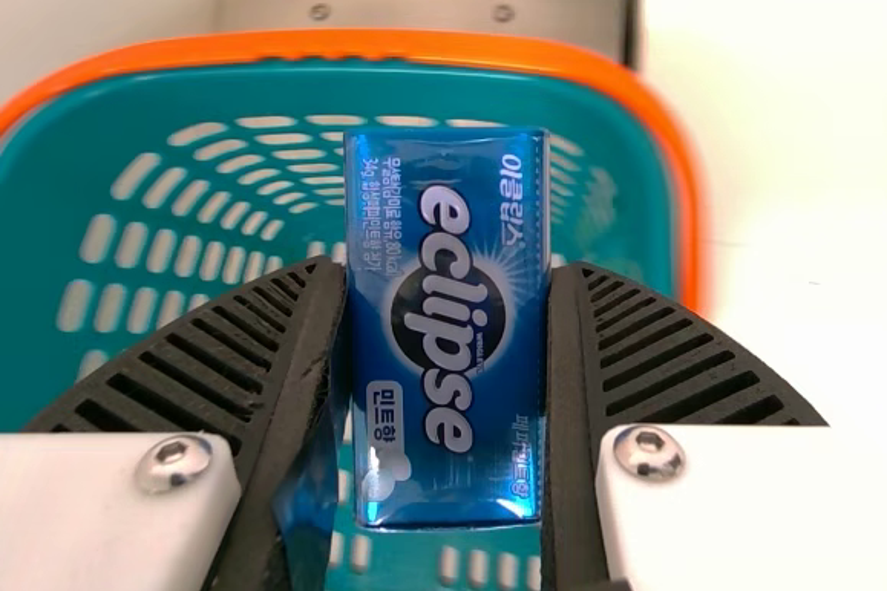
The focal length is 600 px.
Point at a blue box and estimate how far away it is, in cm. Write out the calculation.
Position in the image: (448, 205)
Edge pixels: (446, 129), (452, 526)
Apparent size = sqrt((452 - 446)**2 + (526 - 129)**2) = 397 px
True size ~ 7.3 cm
Distance from the camera = focal length * true size / apparent size = 600 * 7.3 / 397 = 11.0 cm
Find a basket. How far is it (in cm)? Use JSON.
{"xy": [172, 167], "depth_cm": 29.3}
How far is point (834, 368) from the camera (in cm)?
22.7
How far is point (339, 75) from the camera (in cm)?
22.2
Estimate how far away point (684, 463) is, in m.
0.064
